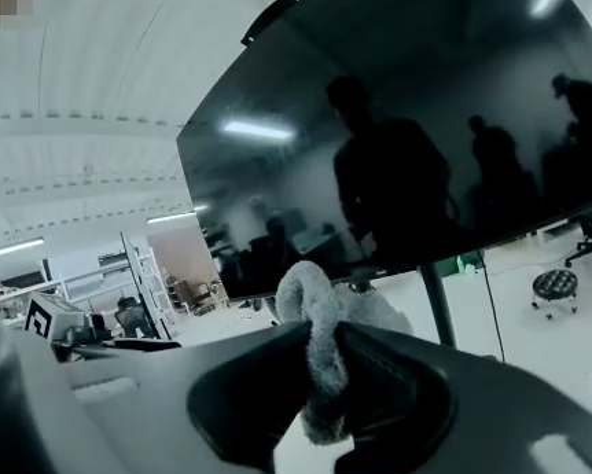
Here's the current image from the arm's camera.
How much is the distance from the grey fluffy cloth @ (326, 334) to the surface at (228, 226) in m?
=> 0.643 meters
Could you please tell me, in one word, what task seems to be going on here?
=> Wiping
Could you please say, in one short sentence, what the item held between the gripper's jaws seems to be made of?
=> It seems to be made of soft, fluffy fabric.
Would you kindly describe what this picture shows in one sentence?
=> A gripper with dark jaws holds a fluffy grey cloth in front of a large, dark screen that reflects several people, in a bright room with shelves and a round stool.
